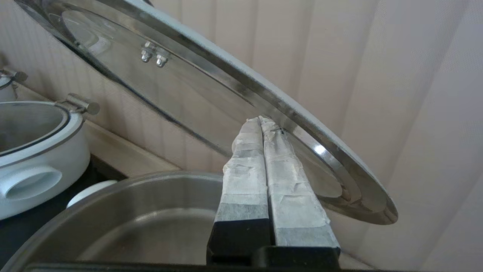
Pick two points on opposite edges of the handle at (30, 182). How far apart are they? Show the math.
True size ≈ 5.1 cm
Endpoints: (26, 168), (34, 196)
Apparent size = √((34 - 26)² + (196 - 168)²) = 29 px
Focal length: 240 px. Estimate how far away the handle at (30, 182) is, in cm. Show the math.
Depth = focal length × true size / apparent size = 240 × 5.1 / 29 = 42.2 cm
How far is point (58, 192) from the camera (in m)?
0.479
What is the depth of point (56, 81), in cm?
80.5
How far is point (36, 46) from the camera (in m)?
0.803
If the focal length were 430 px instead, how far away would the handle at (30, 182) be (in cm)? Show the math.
Depth = focal length × true size / apparent size = 430 × 5.1 / 29 = 75.6 cm
